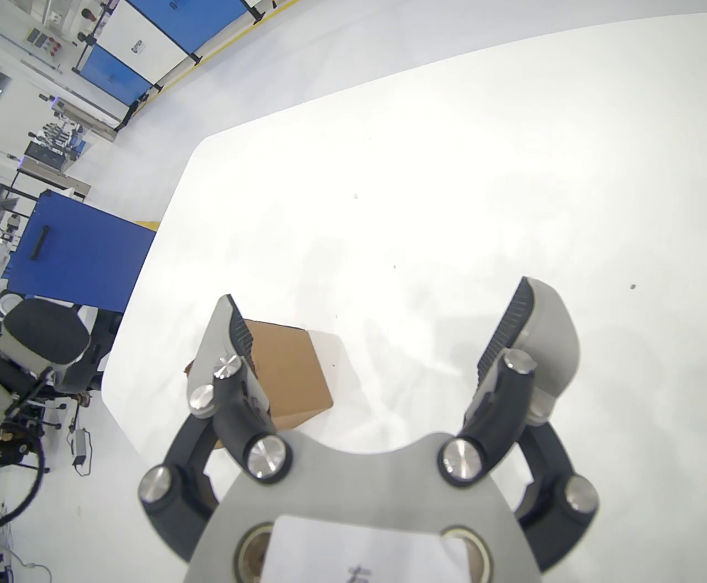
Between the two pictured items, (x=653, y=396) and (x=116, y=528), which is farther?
(x=116, y=528)

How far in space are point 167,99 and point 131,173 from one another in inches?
48.62

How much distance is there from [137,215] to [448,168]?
342.3 centimetres

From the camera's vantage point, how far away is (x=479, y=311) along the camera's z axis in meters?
0.205

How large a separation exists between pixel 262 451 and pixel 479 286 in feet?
0.643

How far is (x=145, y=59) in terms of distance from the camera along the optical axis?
3436mm

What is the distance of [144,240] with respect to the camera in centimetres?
121.1

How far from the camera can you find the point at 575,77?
0.215 m

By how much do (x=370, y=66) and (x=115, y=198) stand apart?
3.754 metres

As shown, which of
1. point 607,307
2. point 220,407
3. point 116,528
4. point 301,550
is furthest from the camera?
point 116,528

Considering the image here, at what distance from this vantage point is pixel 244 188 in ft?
1.461

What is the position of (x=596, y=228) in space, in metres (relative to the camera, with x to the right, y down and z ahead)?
(0.165, -0.037, 0.183)

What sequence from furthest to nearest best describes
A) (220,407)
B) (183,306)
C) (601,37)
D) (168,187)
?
(168,187), (183,306), (601,37), (220,407)

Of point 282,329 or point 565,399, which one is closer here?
point 565,399

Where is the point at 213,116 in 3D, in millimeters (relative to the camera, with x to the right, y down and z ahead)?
(-1424, -1589, 2465)

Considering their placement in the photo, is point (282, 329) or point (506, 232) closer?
point (506, 232)

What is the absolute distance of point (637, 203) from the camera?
17.4 centimetres

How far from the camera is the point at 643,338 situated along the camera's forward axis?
0.505ft

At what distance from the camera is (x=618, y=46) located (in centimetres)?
20.2

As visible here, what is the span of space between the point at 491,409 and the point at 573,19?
5.520ft

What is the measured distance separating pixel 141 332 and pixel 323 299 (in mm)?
425

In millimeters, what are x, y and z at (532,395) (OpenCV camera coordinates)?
(42, 28, 65)

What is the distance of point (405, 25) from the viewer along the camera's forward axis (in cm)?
150.1
